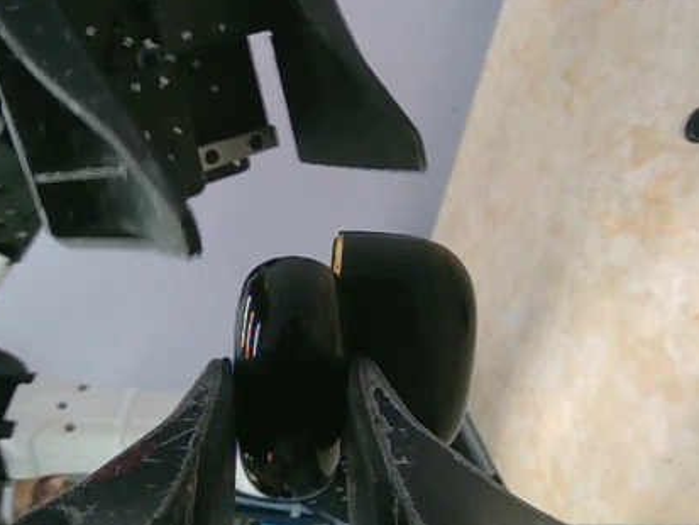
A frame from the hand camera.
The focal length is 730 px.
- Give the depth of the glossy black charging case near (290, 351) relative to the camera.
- 5.3 inches
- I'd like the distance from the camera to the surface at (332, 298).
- 5.5 inches
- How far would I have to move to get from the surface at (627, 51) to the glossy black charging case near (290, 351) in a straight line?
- 16.0 inches
